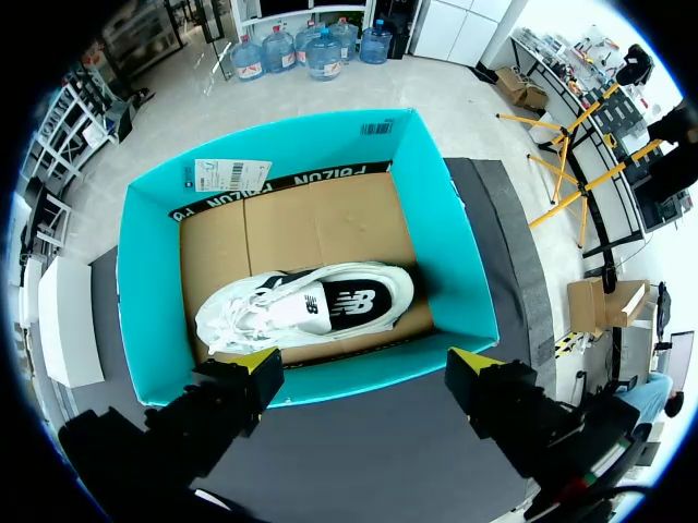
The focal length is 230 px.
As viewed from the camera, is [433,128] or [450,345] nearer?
[450,345]

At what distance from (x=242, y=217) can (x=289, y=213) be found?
0.267 ft

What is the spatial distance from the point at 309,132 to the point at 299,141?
0.73 inches

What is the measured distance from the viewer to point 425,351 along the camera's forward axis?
23.1 centimetres

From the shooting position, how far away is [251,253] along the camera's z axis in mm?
323

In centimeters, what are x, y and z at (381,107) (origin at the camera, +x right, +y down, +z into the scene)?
(11.5, -118.6, 138.5)

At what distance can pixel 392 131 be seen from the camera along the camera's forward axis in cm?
26.2

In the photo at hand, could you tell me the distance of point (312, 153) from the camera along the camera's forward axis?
10.84 inches

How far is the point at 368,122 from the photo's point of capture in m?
0.239

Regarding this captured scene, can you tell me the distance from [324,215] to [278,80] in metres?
1.959

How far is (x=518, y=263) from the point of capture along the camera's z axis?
0.382 metres

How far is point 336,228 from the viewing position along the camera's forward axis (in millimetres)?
345

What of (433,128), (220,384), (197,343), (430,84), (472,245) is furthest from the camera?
(430,84)

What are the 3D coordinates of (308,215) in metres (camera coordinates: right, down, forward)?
(-0.089, -0.083, 0.343)

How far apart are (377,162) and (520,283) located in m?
0.348

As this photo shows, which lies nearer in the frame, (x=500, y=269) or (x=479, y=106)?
(x=500, y=269)

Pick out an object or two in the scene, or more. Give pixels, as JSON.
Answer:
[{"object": "shoebox", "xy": [142, 283]}]

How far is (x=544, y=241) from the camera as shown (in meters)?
1.330
